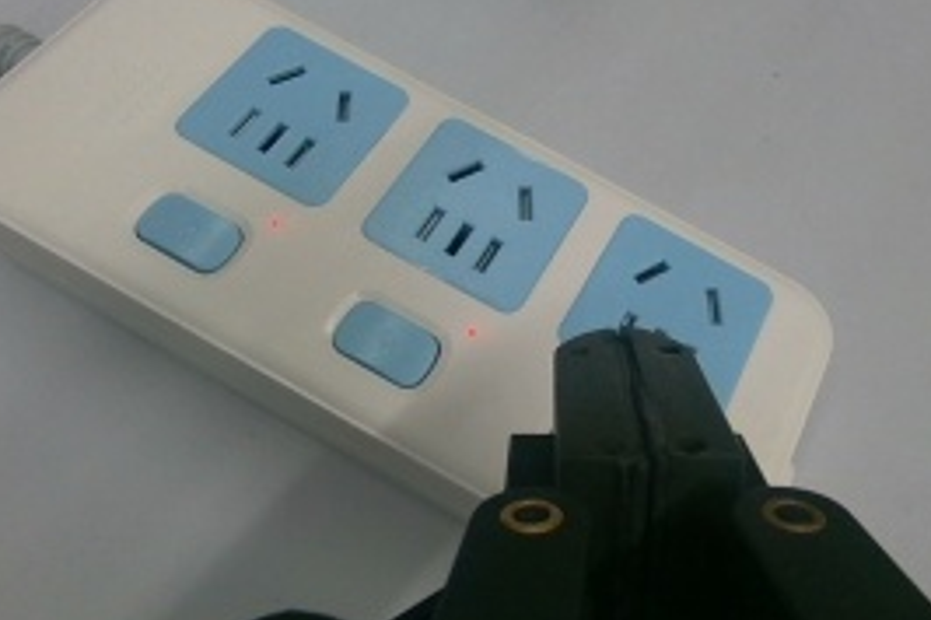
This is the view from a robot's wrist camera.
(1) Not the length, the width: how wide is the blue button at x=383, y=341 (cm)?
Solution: 1.1cm
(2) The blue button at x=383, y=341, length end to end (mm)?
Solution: 18mm
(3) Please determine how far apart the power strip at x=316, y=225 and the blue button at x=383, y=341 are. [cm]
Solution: 2.7cm
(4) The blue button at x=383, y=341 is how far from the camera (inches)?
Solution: 5.4in
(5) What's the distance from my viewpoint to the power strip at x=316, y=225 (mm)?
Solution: 143mm
